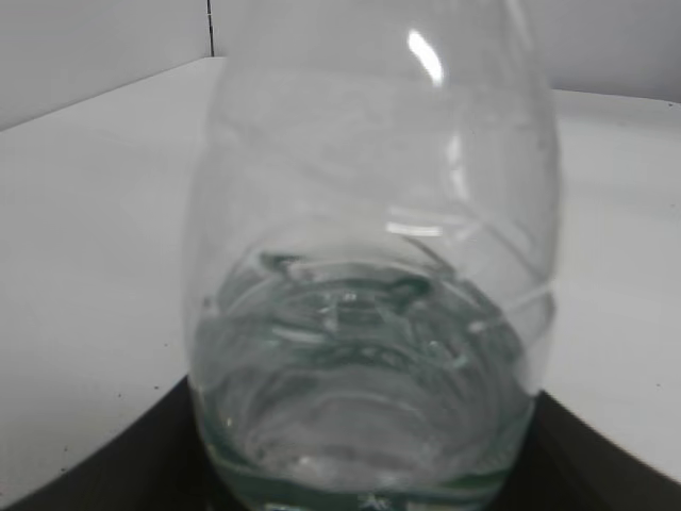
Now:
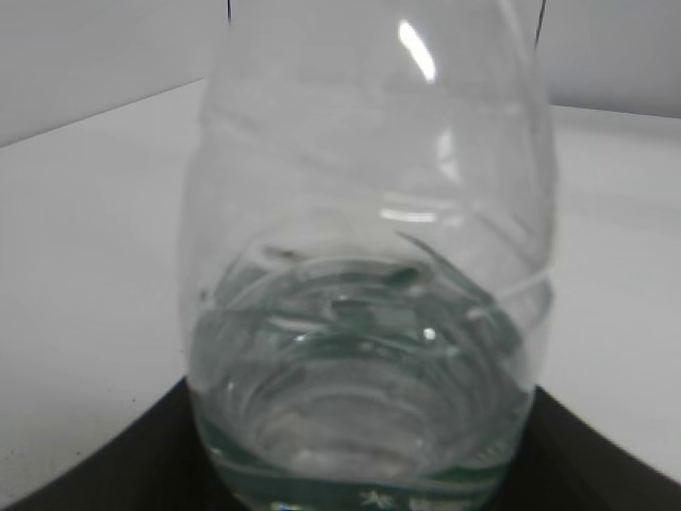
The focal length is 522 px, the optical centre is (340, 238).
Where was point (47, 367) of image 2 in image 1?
[39, 362]
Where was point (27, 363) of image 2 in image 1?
[18, 357]
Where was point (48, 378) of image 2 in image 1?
[40, 373]
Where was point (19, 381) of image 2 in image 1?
[11, 376]
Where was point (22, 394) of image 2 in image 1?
[14, 389]
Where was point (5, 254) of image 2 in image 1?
out of view
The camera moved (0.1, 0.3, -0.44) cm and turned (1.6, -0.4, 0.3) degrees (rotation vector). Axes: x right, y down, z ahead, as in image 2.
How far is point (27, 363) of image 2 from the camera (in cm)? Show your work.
Same point in image 1: (18, 357)
Lens distortion: small
Corrected for the turn = (18, 357) rotated by (-1.6, 0.4, -0.3) degrees = (22, 374)
Disparity in y = 374 - 363 = 11 px
Pixels from centre = 374 - 238 = 136 px
Depth = (focal length * move down - pixels from centre * move ahead) / disparity = (522 * 0.3 - 136 * (-0.44)) / 11 = (156.6 - (-59.84)) / 11 = 216.44 / 11 = 19.7 cm
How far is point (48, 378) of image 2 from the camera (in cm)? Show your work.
Same point in image 1: (40, 373)
Lens distortion: small
Corrected for the turn = (40, 373) rotated by (-1.6, 0.4, -0.3) degrees = (43, 390)
Disparity in y = 390 - 378 = 12 px
Pixels from centre = 390 - 238 = 152 px
Depth = (focal length * move down - pixels from centre * move ahead) / disparity = (522 * 0.3 - 152 * (-0.44)) / 12 = (156.6 - (-66.88)) / 12 = 223.48 / 12 = 18.6 cm
